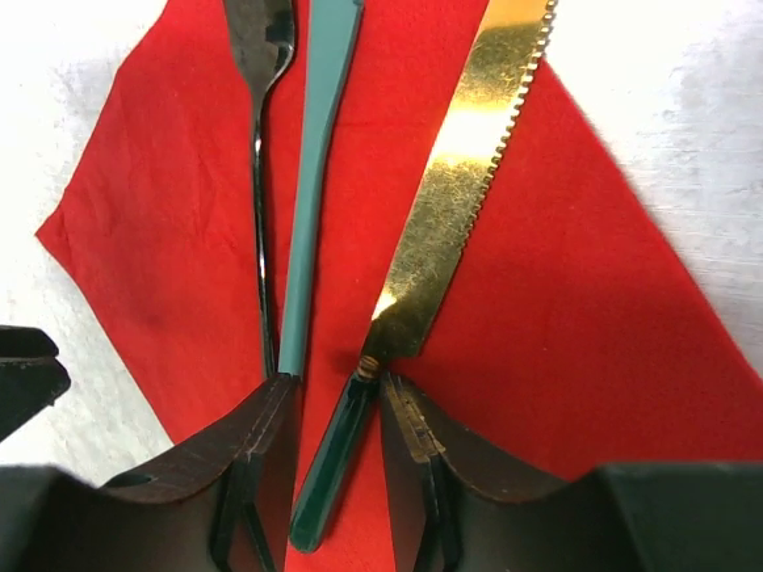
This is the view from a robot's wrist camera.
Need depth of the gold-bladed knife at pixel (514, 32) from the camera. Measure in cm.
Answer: 10.6 centimetres.
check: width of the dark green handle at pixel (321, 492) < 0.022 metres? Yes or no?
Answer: Yes.
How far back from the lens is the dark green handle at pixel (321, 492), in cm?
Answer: 17.0 centimetres.
